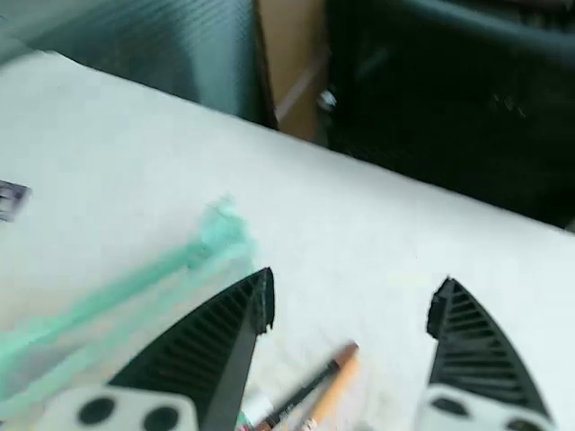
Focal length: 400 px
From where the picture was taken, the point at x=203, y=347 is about 0.095 meters away.
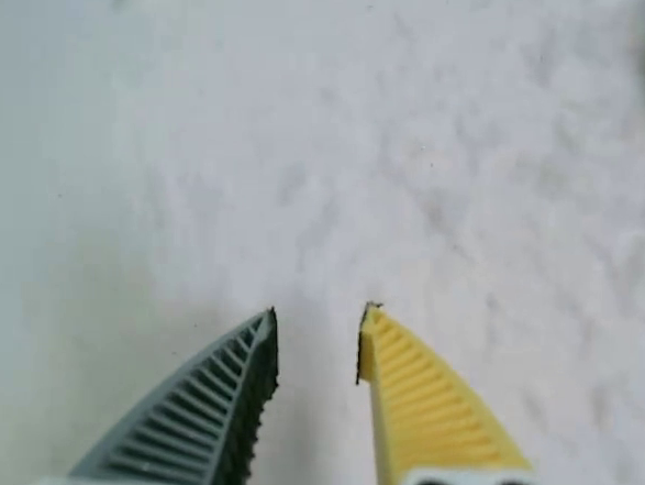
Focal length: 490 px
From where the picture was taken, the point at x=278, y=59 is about 0.208 meters away.
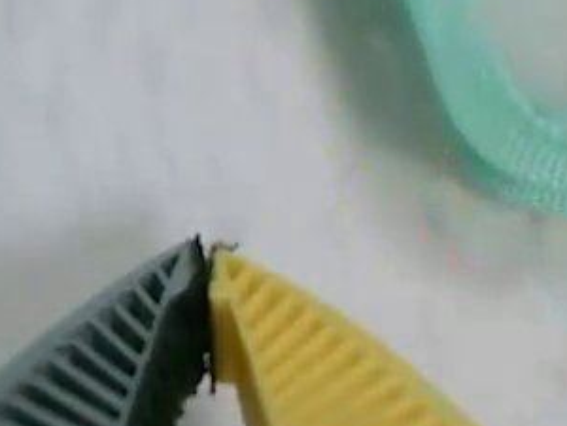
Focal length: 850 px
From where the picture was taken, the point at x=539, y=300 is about 0.142 meters away.
